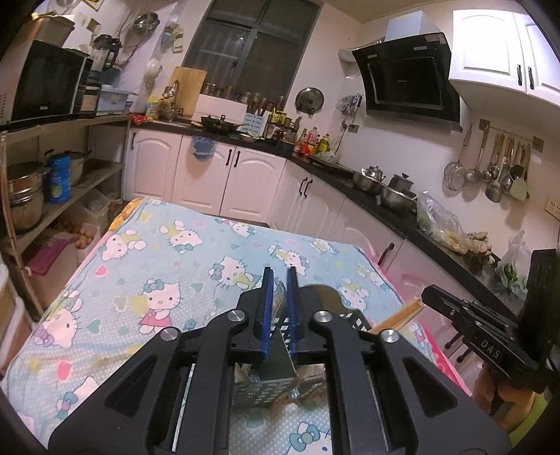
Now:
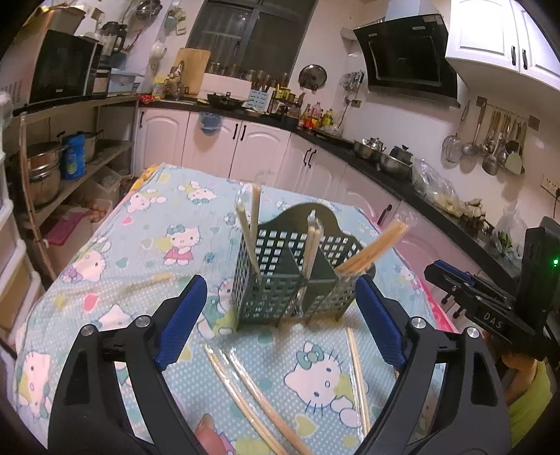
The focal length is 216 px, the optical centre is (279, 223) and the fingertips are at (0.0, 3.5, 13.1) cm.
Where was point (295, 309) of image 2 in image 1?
[290, 393]
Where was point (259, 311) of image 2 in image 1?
[248, 400]
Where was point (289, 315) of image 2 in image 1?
[283, 398]
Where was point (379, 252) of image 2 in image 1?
[396, 324]
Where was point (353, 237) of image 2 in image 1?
[358, 311]
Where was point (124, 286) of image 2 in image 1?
[96, 358]
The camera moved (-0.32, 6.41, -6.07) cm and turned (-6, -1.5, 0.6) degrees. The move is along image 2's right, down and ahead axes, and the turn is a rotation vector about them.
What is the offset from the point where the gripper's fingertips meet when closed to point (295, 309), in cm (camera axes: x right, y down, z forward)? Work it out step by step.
Match in image 1: (290, 393)
Lens distortion: too large to triangulate
Depth by eye: about 28.2 cm
Right of the camera: about 2.2 cm
Down from the camera: about 12.0 cm
From the fingertips = (right, down, depth) - fingertips = (2.2, 12.0, 28.2) - (0.0, 3.5, 13.1) = (2.2, 8.5, 15.1) cm
Between the fingers? no
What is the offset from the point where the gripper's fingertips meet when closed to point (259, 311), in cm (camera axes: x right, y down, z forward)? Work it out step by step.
Match in image 1: (248, 400)
Lens distortion: too large to triangulate
Depth by eye: about 25.6 cm
Right of the camera: about -2.5 cm
Down from the camera: about 11.2 cm
From the fingertips = (right, down, depth) - fingertips = (-2.5, 11.2, 25.6) - (0.0, 3.5, 13.1) = (-2.5, 7.7, 12.5) cm
Between the fingers? no
